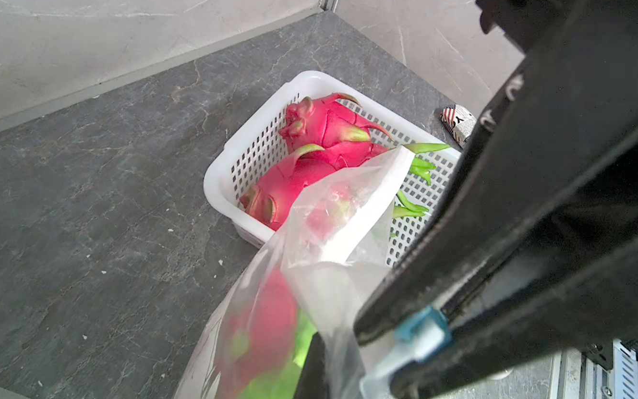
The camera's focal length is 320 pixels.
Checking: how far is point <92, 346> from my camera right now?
approximately 31.9 centimetres
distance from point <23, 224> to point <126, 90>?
approximately 22.0 centimetres
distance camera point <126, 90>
approximately 48.1 centimetres
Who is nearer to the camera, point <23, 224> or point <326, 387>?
point <326, 387>
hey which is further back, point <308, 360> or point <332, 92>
point <332, 92>
